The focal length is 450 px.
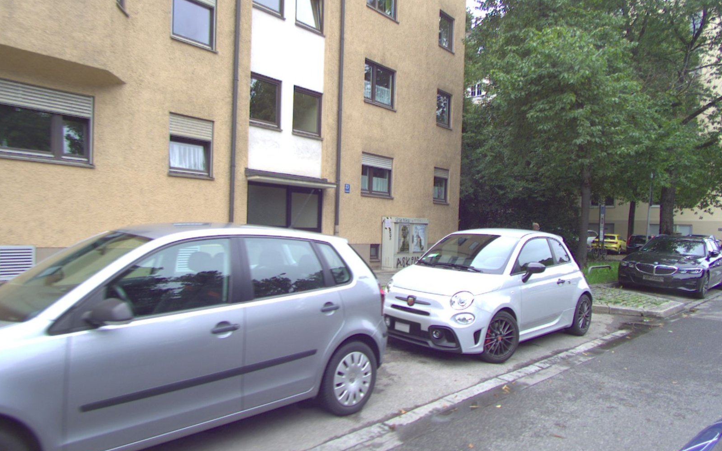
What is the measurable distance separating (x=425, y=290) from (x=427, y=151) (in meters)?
11.6

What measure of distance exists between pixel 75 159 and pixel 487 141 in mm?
12647

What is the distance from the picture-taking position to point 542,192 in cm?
2255

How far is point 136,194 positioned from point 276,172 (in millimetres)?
3649

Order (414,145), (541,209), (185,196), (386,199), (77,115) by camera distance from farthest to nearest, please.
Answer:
(541,209), (414,145), (386,199), (185,196), (77,115)

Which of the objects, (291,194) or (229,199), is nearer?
(229,199)

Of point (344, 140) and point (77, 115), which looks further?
point (344, 140)

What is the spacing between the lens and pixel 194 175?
9613 mm

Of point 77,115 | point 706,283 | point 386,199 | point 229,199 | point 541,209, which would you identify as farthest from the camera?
point 541,209

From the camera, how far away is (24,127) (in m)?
11.0

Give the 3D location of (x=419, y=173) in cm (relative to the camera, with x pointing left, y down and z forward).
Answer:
(-201, -173, 1594)

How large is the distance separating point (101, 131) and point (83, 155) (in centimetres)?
54

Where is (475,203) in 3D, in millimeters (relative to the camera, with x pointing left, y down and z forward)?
(-6785, -1257, 27374)

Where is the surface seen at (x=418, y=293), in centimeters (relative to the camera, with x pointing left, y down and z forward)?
(-67, 76, 528)

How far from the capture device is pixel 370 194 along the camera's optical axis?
1402 centimetres

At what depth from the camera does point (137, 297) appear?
12.1 ft

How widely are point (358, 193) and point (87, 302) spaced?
10.4 meters

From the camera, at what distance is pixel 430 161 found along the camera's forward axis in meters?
16.4

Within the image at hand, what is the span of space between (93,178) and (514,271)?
7429 mm

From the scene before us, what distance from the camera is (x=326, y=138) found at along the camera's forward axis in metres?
12.6

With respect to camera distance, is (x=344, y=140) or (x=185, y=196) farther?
(x=344, y=140)

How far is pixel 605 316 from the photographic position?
8.22m

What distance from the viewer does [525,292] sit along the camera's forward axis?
5.51 metres
